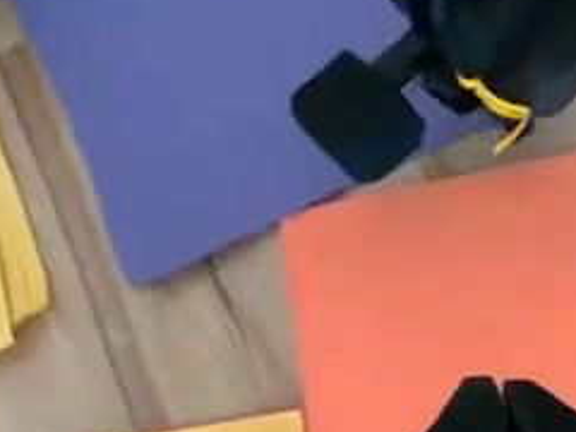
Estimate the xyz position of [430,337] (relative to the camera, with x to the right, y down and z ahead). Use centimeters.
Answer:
(7.3, 6.1, 39.0)

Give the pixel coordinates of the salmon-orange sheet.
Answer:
(560, 351)

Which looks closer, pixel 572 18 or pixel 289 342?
pixel 572 18

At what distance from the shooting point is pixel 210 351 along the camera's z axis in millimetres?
418

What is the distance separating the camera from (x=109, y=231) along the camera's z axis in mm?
458

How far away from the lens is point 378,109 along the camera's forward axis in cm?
35.9

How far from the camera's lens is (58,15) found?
0.524 m

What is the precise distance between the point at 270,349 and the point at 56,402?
0.378 feet

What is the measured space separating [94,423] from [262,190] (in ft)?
0.492

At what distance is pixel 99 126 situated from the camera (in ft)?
1.595

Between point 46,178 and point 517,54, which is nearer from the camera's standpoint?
point 517,54

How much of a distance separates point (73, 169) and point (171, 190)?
0.207 feet

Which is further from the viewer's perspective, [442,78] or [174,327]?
[174,327]

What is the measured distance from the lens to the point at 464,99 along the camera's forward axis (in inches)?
14.66

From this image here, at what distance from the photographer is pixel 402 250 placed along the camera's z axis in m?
0.412

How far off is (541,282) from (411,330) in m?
0.071

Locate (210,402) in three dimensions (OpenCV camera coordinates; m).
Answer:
(-0.038, 0.095, 0.408)

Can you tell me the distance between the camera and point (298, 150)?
1.469 ft
